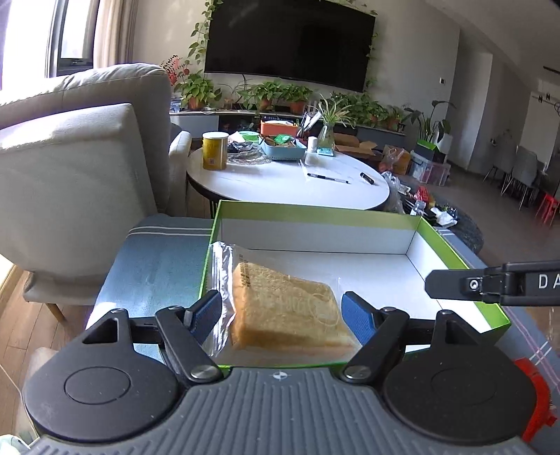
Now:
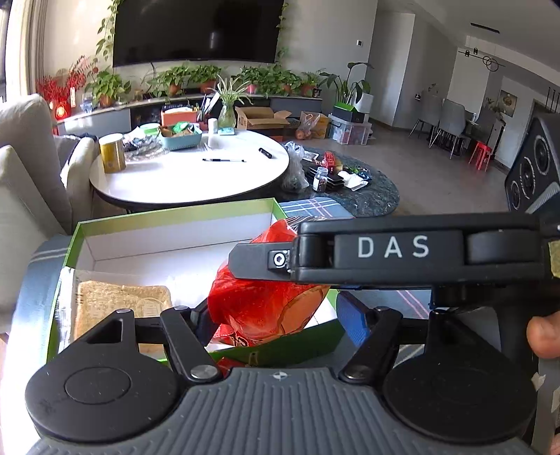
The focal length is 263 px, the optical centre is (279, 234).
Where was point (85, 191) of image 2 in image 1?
[183, 181]
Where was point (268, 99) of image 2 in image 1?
[355, 128]
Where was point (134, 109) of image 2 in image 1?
[223, 116]
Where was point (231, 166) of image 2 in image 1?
[337, 185]
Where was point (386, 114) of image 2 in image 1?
[463, 157]
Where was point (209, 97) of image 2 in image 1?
[310, 115]
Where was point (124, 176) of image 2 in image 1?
[226, 175]
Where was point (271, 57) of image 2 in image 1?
[359, 86]
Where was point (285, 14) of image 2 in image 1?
[374, 44]
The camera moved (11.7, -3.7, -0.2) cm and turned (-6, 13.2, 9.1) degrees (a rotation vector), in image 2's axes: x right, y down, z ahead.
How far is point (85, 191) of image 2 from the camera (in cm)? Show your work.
Match in image 1: (183, 181)
Lens distortion: too large to triangulate
Estimated depth: about 61.9 cm
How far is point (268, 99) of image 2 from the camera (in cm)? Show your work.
Match in image 1: (355, 128)
Lens distortion: too large to triangulate
Estimated depth: about 232.3 cm
